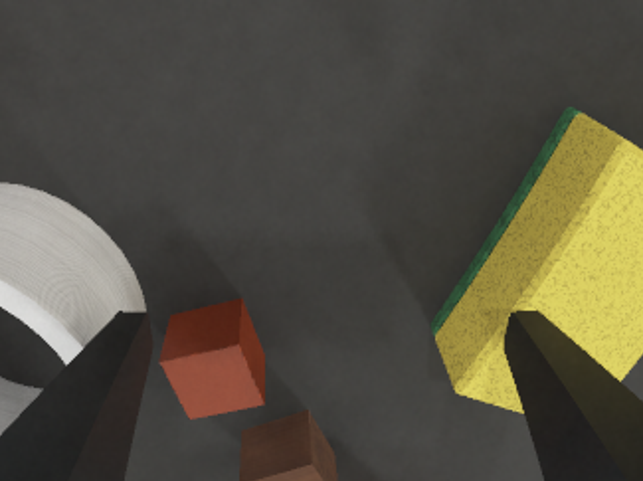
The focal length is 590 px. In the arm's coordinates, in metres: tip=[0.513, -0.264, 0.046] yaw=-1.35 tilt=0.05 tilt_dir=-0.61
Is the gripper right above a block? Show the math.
Block: pixel (214, 359)
Going straight down, the gripper lands at: (320, 254)
Error right in the picture ≈ -0.032 m
Error up in the picture ≈ -0.021 m
Picture right, in the arm's axes = (cos(yaw), sin(yaw)) = (cos(-1.35), sin(-1.35)) = (0.219, -0.976)
Picture up, in the arm's axes = (-sin(yaw), cos(yaw)) = (0.976, 0.219)
Move = error right * picture right + error up * picture up = -0.032 * (0.219, -0.976) + (-0.021) * (0.976, 0.219) = (-0.028, 0.027) m
Target = tip + move = (0.513, -0.264) + (-0.028, 0.027) = (0.485, -0.237) m
Distance to move = sqrt((-0.028)^2 + 0.027^2) = 0.039 m
Lined up (within 0.02 m)? 0.039 >= 0.02, so no
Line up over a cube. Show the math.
Cube: pixel (289, 468)
Going straight down, the gripper lands at: (320, 254)
Error right in the picture ≈ -0.010 m
Error up in the picture ≈ -0.068 m
Picture right, in the arm's axes = (cos(yaw), sin(yaw)) = (cos(-1.35), sin(-1.35)) = (0.219, -0.976)
Picture up, in the arm's axes = (-sin(yaw), cos(yaw)) = (0.976, 0.219)
Move = error right * picture right + error up * picture up = -0.010 * (0.219, -0.976) + (-0.068) * (0.976, 0.219) = (-0.069, -0.005) m
Target = tip + move = (0.513, -0.264) + (-0.069, -0.005) = (0.444, -0.269) m
Distance to move = sqrt((-0.069)^2 + (-0.005)^2) = 0.069 m
Lined up already (within 0.02 m)? 0.069 >= 0.02, so no
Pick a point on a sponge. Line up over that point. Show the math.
Sponge: pixel (580, 258)
Going straight down, the gripper lands at: (320, 254)
Error right in the picture ≈ 0.067 m
Error up in the picture ≈ 0.016 m
Picture right, in the arm's axes = (cos(yaw), sin(yaw)) = (cos(-1.35), sin(-1.35)) = (0.219, -0.976)
Picture up, in the arm's axes = (-sin(yaw), cos(yaw)) = (0.976, 0.219)
Move = error right * picture right + error up * picture up = 0.067 * (0.219, -0.976) + 0.016 * (0.976, 0.219) = (0.030, -0.062) m
Target = tip + move = (0.513, -0.264) + (0.030, -0.062) = (0.543, -0.326) m
Distance to move = sqrt(0.030^2 + (-0.062)^2) = 0.069 m
Lined up already (within 0.02 m)? 0.069 >= 0.02, so no
